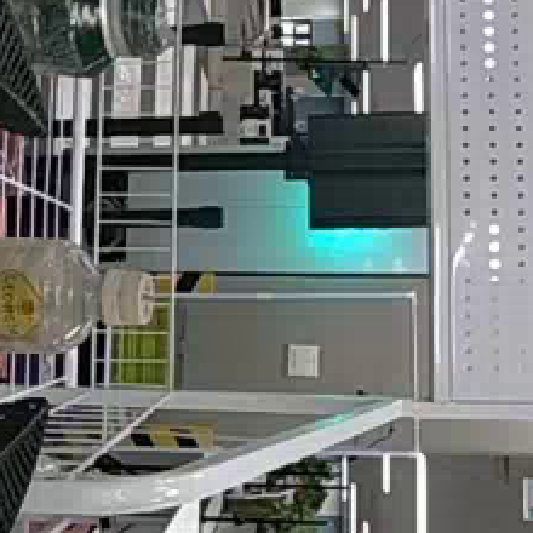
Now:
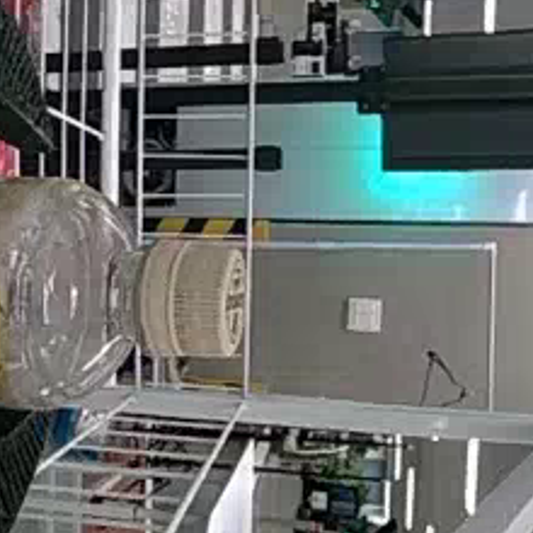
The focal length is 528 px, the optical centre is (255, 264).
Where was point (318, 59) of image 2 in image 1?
[265, 122]
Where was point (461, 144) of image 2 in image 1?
[374, 206]
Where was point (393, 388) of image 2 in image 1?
hidden
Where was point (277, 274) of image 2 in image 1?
[221, 324]
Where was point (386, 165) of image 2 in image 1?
[312, 224]
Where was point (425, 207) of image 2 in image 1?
[354, 260]
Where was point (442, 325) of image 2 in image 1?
[373, 368]
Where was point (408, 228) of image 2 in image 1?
[340, 280]
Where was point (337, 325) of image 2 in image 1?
[279, 371]
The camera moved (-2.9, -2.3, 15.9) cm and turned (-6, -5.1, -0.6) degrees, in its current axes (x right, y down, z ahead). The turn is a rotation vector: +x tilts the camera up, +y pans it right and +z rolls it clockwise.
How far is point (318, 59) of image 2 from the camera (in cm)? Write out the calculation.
Match in image 1: (265, 122)
Lens distortion: small
Corrected for the turn = (265, 122) rotated by (6, 5.1, 0.6) degrees = (315, 60)
Disparity in x = 315 - 318 = -3 px, too small to triangulate
Depth ≈ 809.4 cm
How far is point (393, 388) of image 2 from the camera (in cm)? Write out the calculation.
Match in image 1: hidden, so can't triangulate
Depth ≈ 194.8 cm
